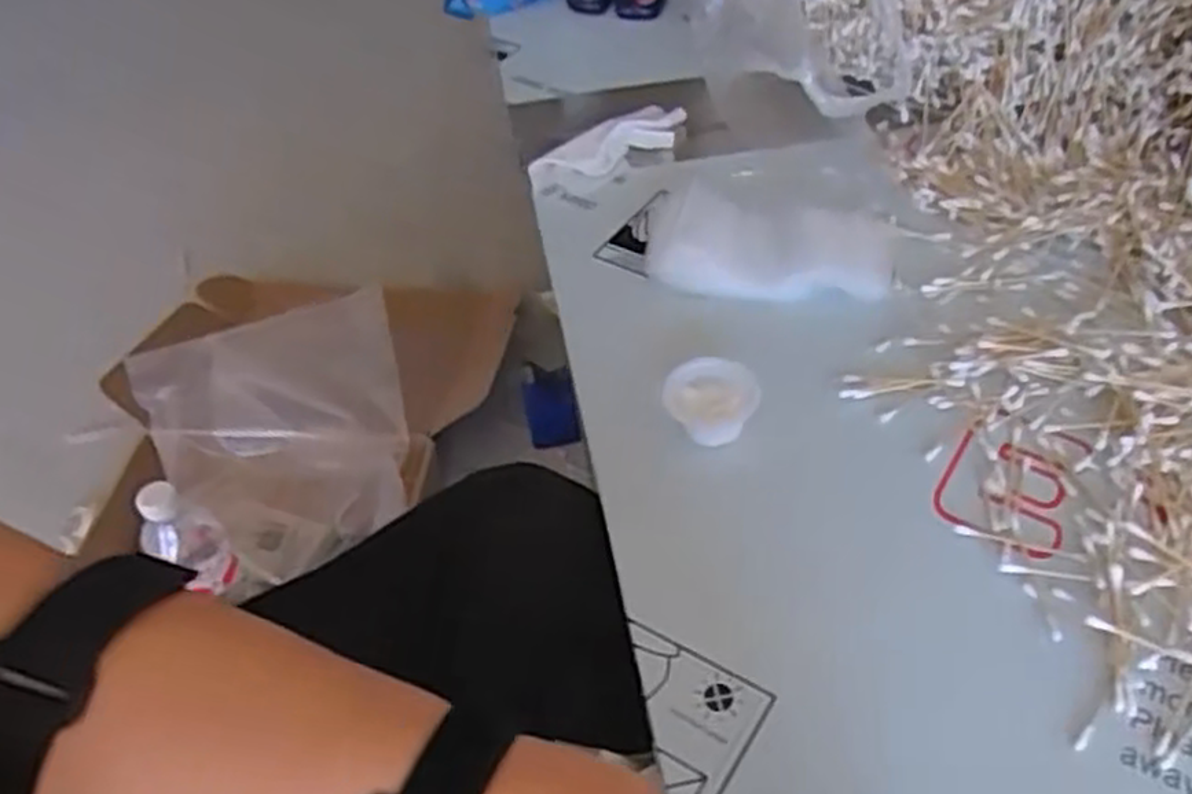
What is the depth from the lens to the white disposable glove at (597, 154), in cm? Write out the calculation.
Edges: (531, 186), (686, 111)
Actual size parallel to the image plane ≈ 13.4 cm
Size in pixels = √((686 − 531)² + (186 − 111)²) = 172 px
Focal length ≈ 970 px
Distance = focal length × actual size / size in pixels = 970 × 13.4 / 172 = 75.6 cm
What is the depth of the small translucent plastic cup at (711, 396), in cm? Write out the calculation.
Edges: (661, 398), (760, 398)
Actual size parallel to the image plane ≈ 5.8 cm
Size in pixels = 760 − 661 = 99 px
Distance = focal length × actual size / size in pixels = 970 × 5.8 / 99 = 56.8 cm
